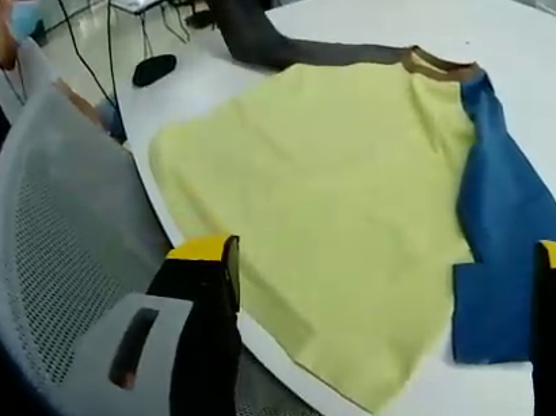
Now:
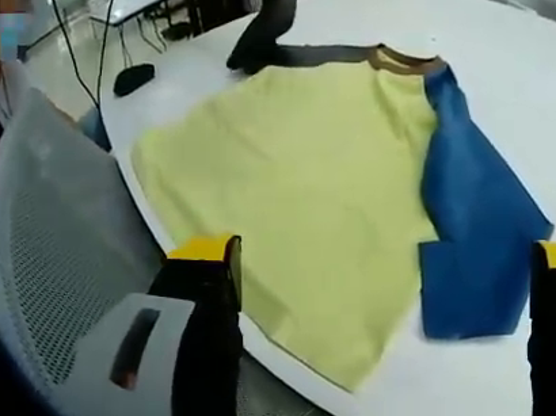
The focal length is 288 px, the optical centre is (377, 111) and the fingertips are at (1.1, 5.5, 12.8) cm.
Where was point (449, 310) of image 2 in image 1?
[480, 336]
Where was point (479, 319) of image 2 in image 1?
[509, 345]
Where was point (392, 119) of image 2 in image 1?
[427, 129]
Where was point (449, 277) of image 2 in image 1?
[482, 301]
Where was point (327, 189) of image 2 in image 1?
[357, 200]
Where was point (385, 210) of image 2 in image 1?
[417, 227]
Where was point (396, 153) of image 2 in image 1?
[431, 165]
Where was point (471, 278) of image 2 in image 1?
[504, 303]
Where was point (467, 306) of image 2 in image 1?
[498, 332]
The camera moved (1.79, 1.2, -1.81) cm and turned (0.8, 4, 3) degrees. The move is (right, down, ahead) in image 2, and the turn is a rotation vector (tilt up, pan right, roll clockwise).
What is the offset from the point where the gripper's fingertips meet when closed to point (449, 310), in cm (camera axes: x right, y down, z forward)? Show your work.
In image 1: (480, 336)
Lens distortion: too large to triangulate
Depth by eye ≈ 17.1 cm
Right of the camera ≈ 5.3 cm
Down from the camera ≈ 14.9 cm
Offset = (right, down, depth) − fingertips = (5.3, 14.9, 17.1) − (1.1, 5.5, 12.8) = (4.2, 9.4, 4.3) cm
Between the fingers? no
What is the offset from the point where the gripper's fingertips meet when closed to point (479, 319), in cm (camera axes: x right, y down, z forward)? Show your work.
In image 1: (509, 345)
Lens distortion: too large to triangulate
Depth by eye ≈ 16.2 cm
Right of the camera ≈ 7.5 cm
Down from the camera ≈ 15.4 cm
Offset = (right, down, depth) − fingertips = (7.5, 15.4, 16.2) − (1.1, 5.5, 12.8) = (6.4, 9.9, 3.4) cm
Between the fingers? no
